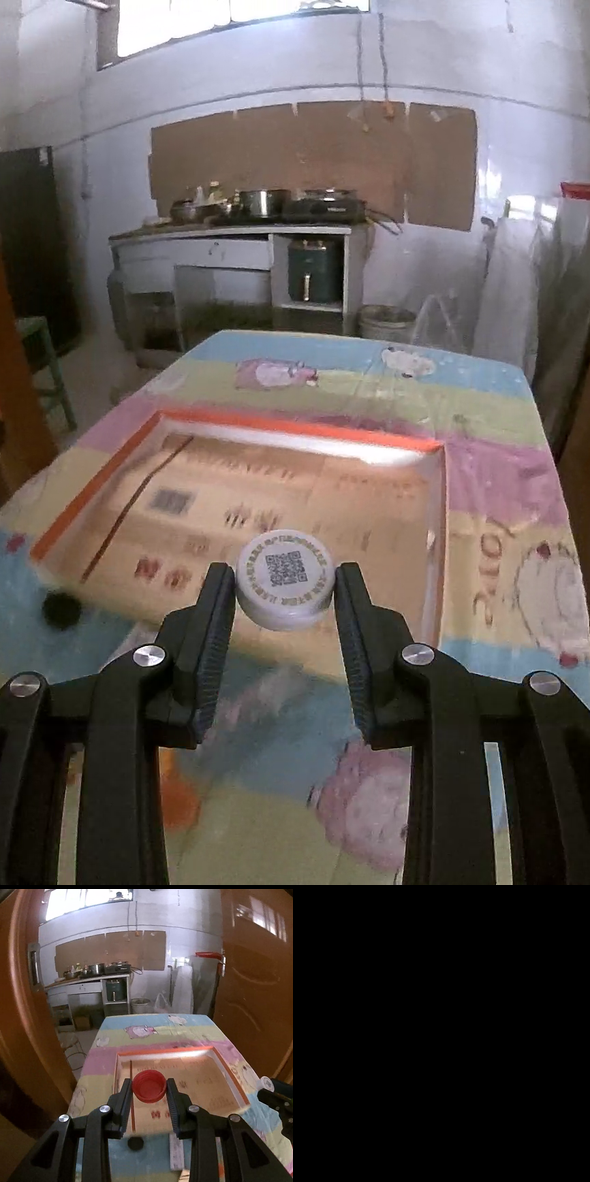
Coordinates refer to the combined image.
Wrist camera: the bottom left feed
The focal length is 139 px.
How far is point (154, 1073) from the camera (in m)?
0.12
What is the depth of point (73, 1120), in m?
0.06
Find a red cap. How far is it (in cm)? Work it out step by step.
Position in the image: (149, 1086)
Edge pixels: (148, 1103), (150, 1069)
Span in pixels = sqrt((150 - 148)^2 + (1103 - 1069)^2) = 34 px
Actual span: about 3.0 cm
Distance from the camera = focal length * actual span / span in pixels = 139 * 3.0 / 34 = 12.3 cm
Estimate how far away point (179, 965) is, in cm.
184.4
